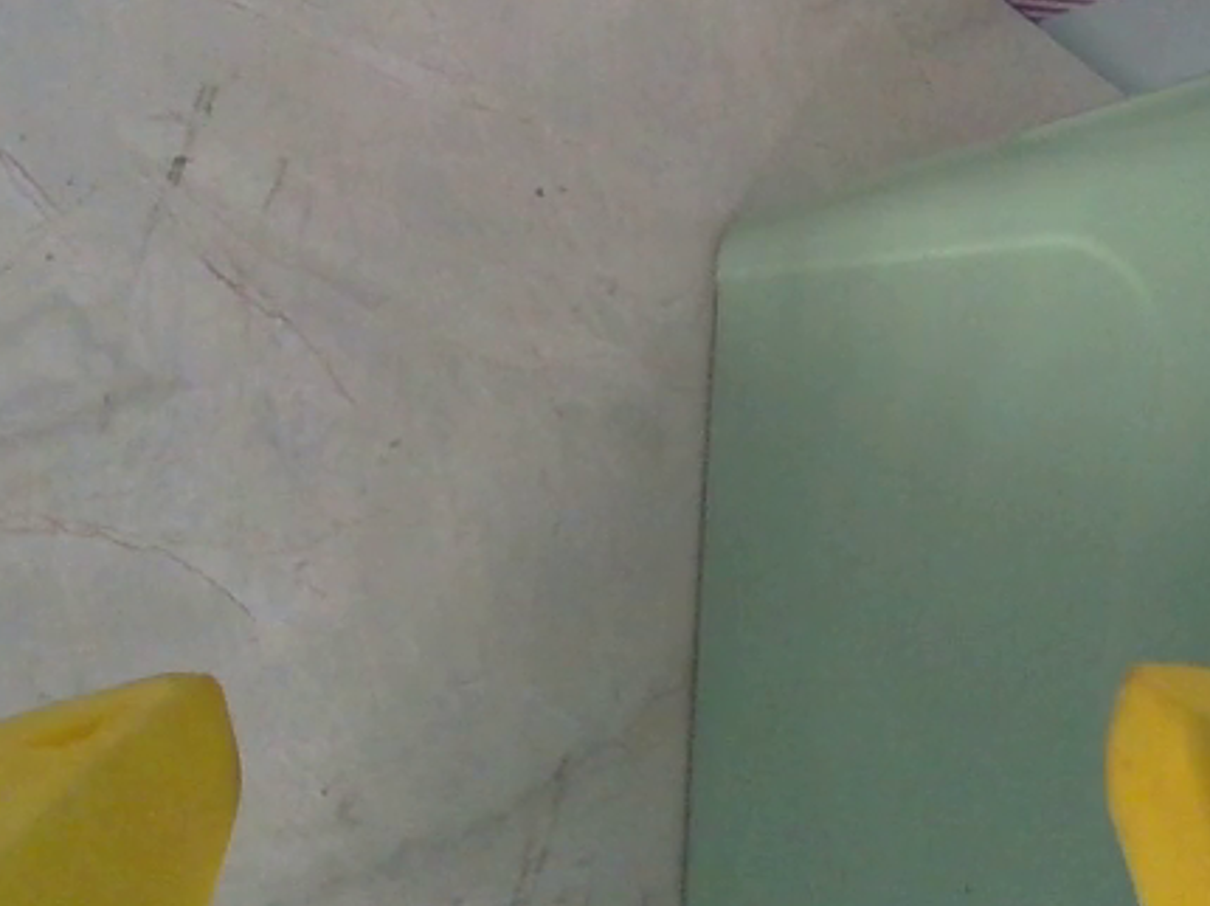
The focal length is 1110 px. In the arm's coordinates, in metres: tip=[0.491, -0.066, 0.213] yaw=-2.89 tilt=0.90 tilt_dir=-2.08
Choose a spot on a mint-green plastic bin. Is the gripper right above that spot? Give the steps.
Mint-green plastic bin: at (1079, 398)
Where the gripper would land: (84, 578)
Offset right in the picture ~ 0.161 m
Offset up in the picture ~ 0.038 m
Picture right, in the arm's axes = (cos(yaw), sin(yaw)) = (cos(-2.89), sin(-2.89)) = (-0.969, -0.249)
Picture up, in the arm's axes = (-sin(yaw), cos(yaw)) = (0.249, -0.969)
Move = offset right * picture right + offset up * picture up = 0.161 * (-0.969, -0.249) + 0.038 * (0.249, -0.969) = (-0.147, -0.077) m
New position = tip + move = (0.491, -0.066) + (-0.147, -0.077) = (0.344, -0.143) m
Distance to move = sqrt((-0.147)**2 + (-0.077)**2) = 0.166 m
Lined up (within 0.02 m)? 0.166 >= 0.02, so no
